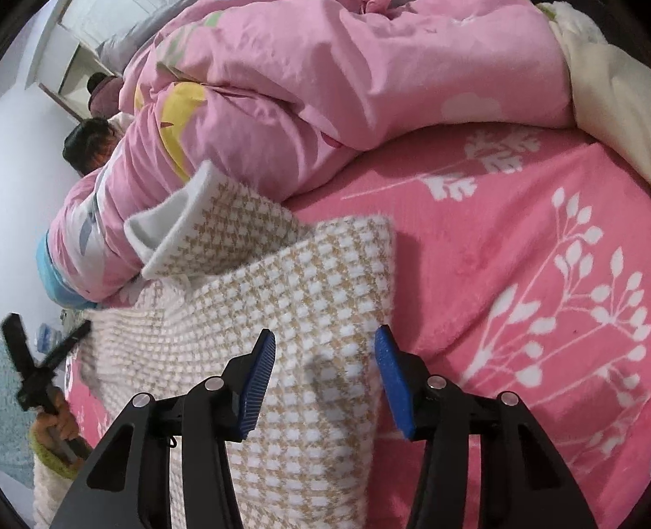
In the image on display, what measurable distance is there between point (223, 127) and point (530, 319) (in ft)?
0.970

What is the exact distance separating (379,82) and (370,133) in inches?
2.47

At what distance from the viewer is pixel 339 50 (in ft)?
0.486

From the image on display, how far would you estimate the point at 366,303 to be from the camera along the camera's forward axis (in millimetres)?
145

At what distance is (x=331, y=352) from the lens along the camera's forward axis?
0.463 ft

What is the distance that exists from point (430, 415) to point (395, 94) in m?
0.208

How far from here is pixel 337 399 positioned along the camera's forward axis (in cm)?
12.7

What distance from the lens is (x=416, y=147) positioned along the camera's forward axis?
0.223 meters

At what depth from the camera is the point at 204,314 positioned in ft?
0.675

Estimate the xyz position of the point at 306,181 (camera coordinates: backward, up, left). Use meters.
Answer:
(-0.258, 0.085, 0.019)

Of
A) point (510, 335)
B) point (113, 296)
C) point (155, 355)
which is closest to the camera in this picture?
point (510, 335)

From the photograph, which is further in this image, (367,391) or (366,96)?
(366,96)

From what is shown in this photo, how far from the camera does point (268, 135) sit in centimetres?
22.6

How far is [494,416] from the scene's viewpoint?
5.9cm

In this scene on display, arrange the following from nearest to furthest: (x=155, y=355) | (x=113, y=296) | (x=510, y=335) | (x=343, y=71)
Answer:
(x=510, y=335) → (x=343, y=71) → (x=155, y=355) → (x=113, y=296)

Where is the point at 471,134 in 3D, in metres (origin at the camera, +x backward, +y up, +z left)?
(-0.197, 0.126, -0.140)

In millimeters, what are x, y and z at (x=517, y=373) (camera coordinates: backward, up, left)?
(-103, -58, -105)

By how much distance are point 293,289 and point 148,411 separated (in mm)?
121

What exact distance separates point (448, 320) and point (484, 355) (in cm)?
3.2

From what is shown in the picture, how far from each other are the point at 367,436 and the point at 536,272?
0.452 feet

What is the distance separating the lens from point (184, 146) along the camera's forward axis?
23.1 centimetres

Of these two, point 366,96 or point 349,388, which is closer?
point 349,388
